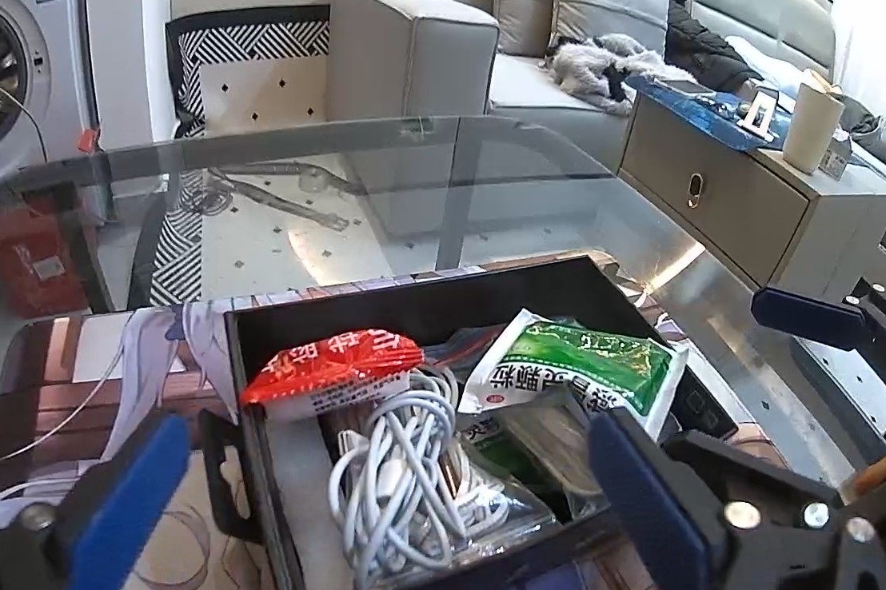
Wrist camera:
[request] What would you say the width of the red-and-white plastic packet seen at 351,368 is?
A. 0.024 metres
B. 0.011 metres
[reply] A.
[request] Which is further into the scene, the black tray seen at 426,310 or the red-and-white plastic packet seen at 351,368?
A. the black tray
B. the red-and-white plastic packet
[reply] A.
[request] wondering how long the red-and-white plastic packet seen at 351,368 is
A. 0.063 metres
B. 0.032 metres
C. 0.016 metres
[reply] A.
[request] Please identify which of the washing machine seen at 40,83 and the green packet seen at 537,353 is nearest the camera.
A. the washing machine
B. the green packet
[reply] B.
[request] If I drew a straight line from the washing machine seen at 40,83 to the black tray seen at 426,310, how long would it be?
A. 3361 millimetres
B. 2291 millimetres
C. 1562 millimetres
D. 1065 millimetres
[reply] D.
